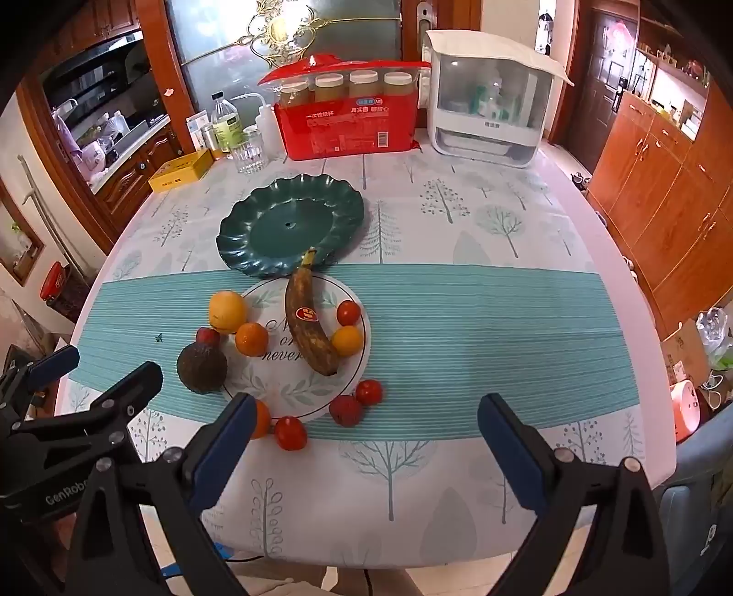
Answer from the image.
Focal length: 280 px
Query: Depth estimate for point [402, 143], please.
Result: 0.526 m.
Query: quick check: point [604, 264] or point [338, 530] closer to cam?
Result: Point [338, 530].
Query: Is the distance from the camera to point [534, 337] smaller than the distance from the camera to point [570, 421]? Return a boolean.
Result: False
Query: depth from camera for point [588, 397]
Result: 0.261 m.
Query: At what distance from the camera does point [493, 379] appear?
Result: 0.289 m.
